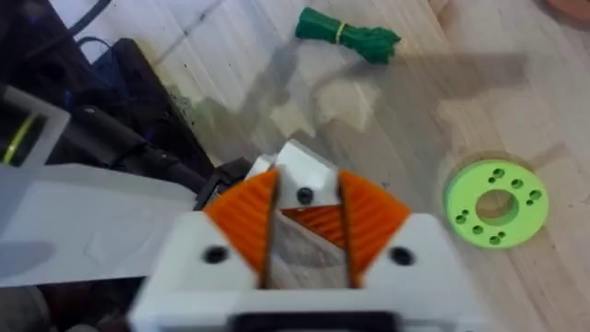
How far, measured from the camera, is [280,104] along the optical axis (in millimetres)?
365

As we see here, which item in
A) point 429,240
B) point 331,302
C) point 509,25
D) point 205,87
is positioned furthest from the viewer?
point 205,87

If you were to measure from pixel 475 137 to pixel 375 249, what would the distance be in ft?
0.85

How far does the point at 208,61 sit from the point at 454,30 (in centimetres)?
25.0

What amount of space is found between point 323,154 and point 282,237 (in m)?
0.12

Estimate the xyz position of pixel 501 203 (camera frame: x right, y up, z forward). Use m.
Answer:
(0.206, -0.043, 0.344)

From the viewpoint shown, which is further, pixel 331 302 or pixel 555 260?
pixel 555 260

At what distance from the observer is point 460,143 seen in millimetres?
337

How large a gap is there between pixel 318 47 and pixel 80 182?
0.25 metres

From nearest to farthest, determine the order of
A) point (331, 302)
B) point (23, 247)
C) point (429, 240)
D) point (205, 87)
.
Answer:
1. point (331, 302)
2. point (429, 240)
3. point (23, 247)
4. point (205, 87)

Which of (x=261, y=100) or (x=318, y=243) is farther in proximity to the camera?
(x=318, y=243)

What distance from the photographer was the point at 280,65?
0.35m

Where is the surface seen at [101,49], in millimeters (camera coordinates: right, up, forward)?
(-233, 133, 399)

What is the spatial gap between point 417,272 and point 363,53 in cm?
25.0

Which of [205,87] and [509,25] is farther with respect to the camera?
[205,87]

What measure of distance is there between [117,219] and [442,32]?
1.007 feet

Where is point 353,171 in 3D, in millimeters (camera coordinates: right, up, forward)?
(60, -12, 368)

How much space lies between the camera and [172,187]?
0.733 ft

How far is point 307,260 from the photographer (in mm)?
414

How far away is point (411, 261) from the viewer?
0.395 ft

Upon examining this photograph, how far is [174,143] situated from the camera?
39.4cm

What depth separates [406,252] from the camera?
12.4cm

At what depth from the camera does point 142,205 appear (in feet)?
0.66
